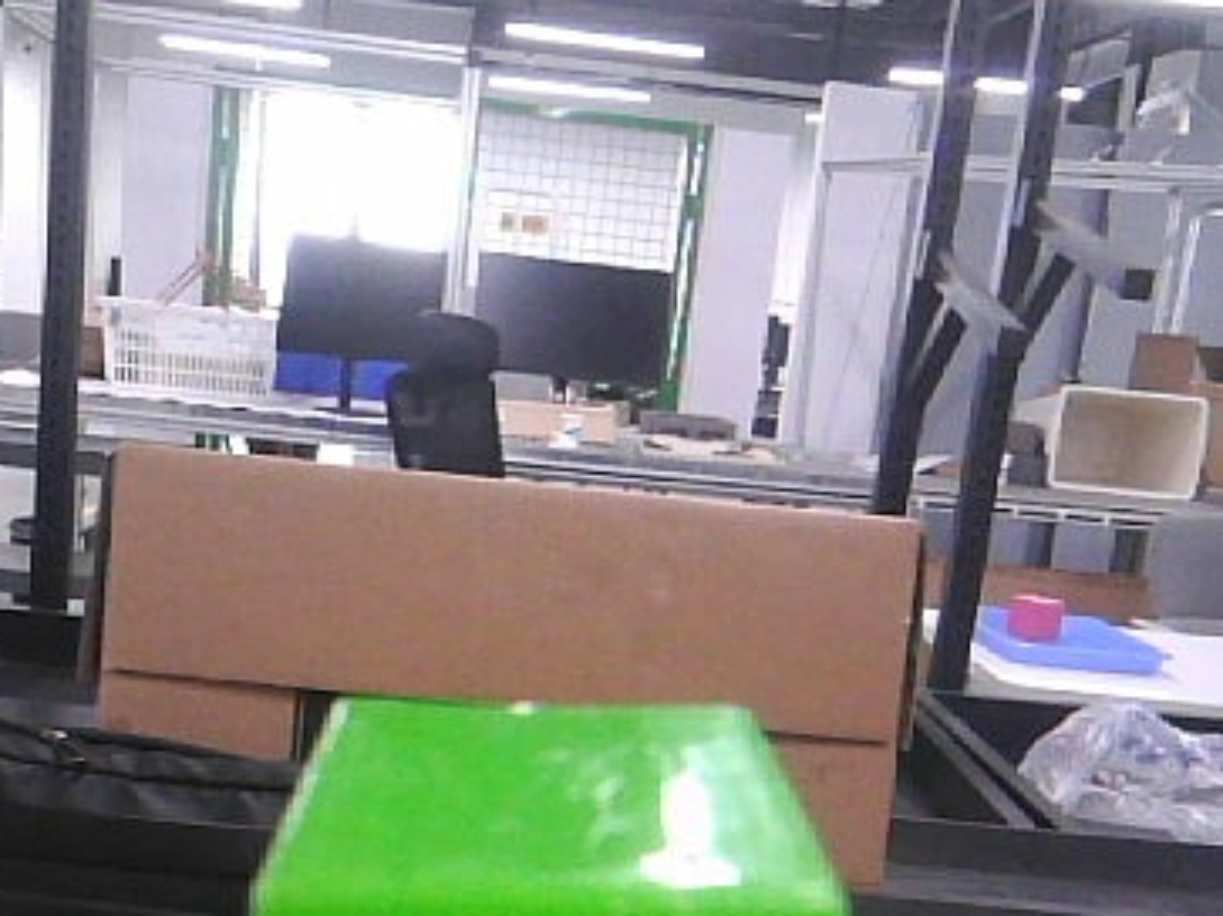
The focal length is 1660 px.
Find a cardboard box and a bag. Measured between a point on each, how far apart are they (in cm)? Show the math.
Cardboard box: pixel (277, 584), depth ≈ 96.9 cm
Bag: pixel (8, 894), depth ≈ 75.4 cm
Gap across the image ≈ 17.9 cm
Depth gap = 96.9 - 75.4 = 21.5 cm
Distance = √(gap across the image² + depth gap²) = √(17.9² + 21.5²) = 28.0 cm
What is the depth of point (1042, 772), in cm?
150.4
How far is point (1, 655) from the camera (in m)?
1.471
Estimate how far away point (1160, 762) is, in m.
1.472
